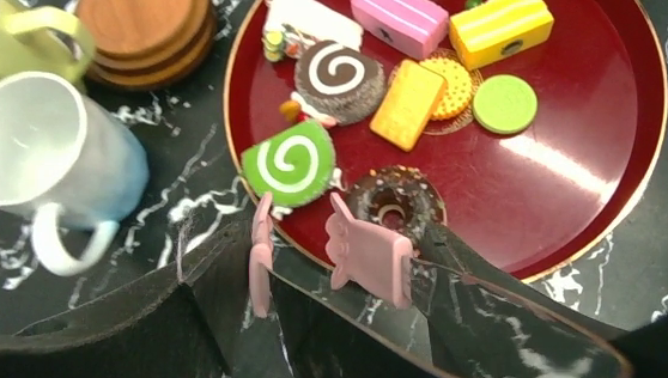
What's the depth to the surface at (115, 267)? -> ~15.0 inches.
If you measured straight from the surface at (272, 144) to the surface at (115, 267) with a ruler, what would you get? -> ~6.0 inches.
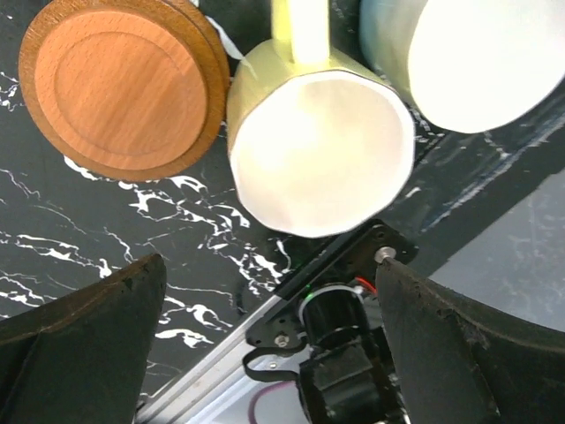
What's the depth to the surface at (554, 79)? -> ~7.6 inches.
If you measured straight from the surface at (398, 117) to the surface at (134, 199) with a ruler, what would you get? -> ~8.3 inches.
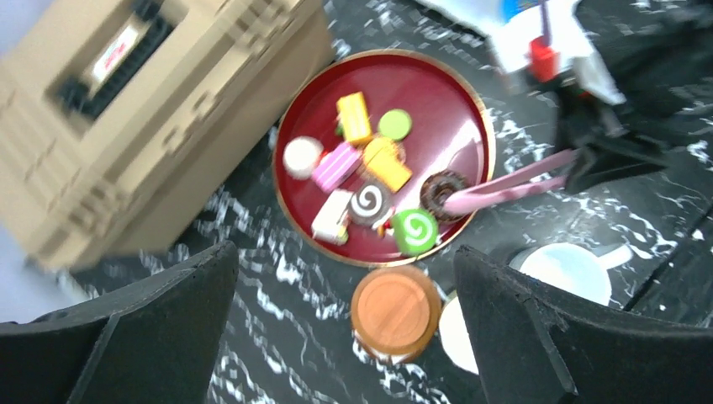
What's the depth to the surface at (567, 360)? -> ~2.8 inches.
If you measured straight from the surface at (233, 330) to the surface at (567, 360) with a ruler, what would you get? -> ~20.8 inches.
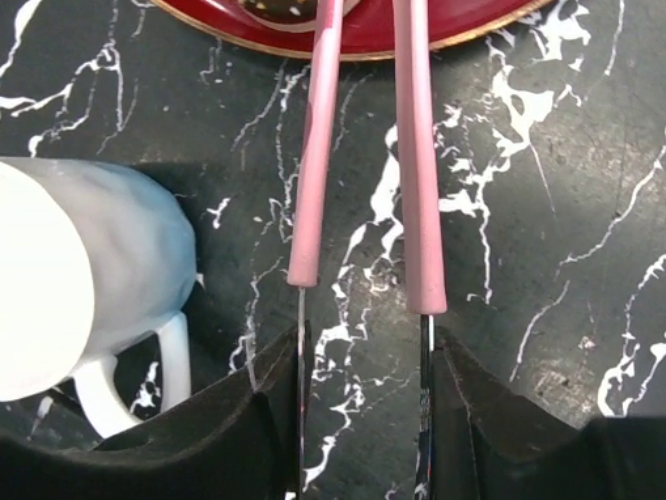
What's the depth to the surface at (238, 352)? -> ~11.4 inches.
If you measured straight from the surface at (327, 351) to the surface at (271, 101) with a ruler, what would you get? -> ~4.8 inches.
